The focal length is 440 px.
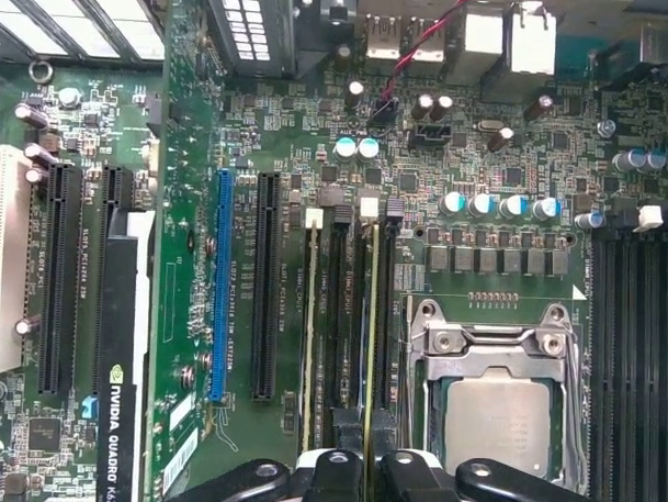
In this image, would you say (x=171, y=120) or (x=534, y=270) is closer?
(x=171, y=120)

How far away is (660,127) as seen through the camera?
0.194 m

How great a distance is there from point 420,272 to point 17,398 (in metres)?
0.173

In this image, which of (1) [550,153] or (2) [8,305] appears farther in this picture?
(1) [550,153]

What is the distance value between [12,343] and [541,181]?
22.7cm

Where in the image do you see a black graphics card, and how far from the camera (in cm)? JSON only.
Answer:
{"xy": [123, 367], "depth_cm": 10.8}

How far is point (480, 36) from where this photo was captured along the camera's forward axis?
16.2cm

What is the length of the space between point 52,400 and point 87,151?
0.103m

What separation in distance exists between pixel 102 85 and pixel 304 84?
3.32 inches

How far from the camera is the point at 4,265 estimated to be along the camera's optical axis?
6.40 inches

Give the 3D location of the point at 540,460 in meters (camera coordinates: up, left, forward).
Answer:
(-0.086, -0.085, 0.175)

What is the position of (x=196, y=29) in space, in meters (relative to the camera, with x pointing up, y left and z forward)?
(0.067, 0.041, 0.131)

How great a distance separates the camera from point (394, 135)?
187mm

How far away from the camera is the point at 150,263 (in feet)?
0.366

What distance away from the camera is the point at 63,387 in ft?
0.558

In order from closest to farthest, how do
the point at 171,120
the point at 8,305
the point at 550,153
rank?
the point at 171,120 < the point at 8,305 < the point at 550,153

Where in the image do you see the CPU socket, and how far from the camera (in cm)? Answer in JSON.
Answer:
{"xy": [498, 410], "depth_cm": 17.5}

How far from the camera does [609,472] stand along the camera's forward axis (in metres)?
0.181

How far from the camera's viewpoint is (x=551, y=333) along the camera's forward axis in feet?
0.590
